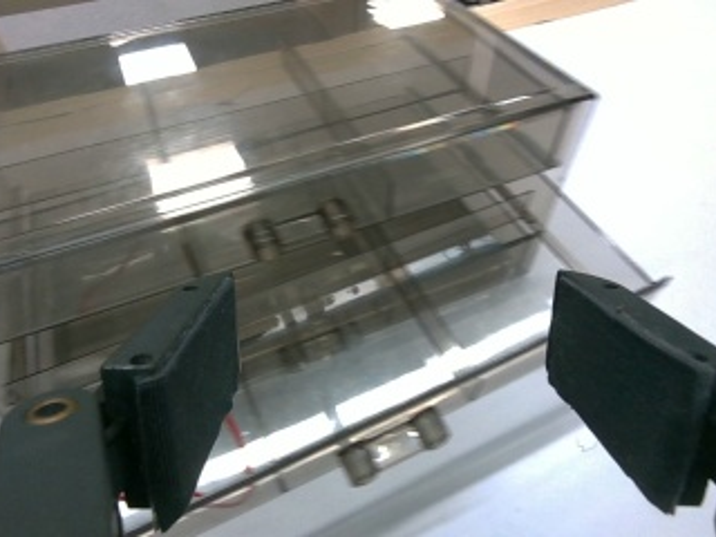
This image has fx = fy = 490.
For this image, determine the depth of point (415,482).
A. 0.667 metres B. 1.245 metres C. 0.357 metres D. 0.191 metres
D
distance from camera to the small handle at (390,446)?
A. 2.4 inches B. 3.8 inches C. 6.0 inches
C
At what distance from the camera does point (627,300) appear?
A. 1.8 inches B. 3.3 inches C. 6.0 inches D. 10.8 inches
B
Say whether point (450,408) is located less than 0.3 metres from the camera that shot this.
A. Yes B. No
A
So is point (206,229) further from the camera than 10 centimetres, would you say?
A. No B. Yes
B
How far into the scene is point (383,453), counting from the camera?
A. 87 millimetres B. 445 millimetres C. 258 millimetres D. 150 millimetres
D
